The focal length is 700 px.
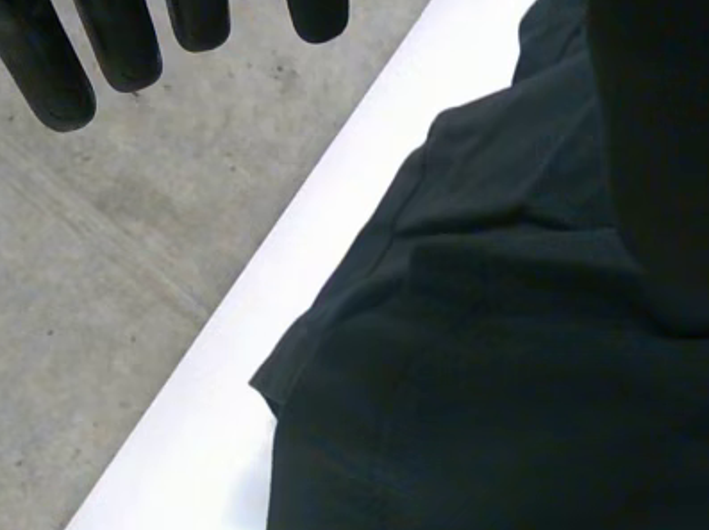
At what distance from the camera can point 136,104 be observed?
52.4 cm

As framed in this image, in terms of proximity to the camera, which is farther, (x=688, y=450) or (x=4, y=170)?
(x=4, y=170)

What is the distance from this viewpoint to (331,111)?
0.63 metres

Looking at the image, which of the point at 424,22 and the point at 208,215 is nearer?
the point at 208,215

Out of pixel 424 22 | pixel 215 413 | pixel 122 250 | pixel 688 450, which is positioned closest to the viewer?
pixel 688 450

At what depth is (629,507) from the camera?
6.87 inches

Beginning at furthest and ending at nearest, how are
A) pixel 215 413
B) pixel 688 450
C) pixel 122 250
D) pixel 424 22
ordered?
pixel 424 22 > pixel 122 250 > pixel 215 413 > pixel 688 450

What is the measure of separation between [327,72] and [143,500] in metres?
0.40

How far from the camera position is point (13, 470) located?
0.45 meters

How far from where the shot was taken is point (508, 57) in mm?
443

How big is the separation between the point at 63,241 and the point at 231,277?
132mm

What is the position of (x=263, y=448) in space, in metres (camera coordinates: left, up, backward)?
(0.045, -0.089, -0.343)

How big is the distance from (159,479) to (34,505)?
11.3cm

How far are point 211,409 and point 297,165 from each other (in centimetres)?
25.4

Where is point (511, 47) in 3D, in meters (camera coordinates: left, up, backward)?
(-0.100, 0.140, -0.450)

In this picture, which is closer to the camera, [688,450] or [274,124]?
[688,450]

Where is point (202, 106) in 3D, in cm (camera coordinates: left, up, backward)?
(12.3, 12.9, -55.6)

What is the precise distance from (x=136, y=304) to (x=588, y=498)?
0.40 metres

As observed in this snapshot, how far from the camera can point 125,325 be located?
19.76 inches

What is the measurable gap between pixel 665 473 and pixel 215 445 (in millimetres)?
264

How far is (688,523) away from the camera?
0.17 meters

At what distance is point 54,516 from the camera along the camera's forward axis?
0.46 meters

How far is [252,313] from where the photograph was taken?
479mm
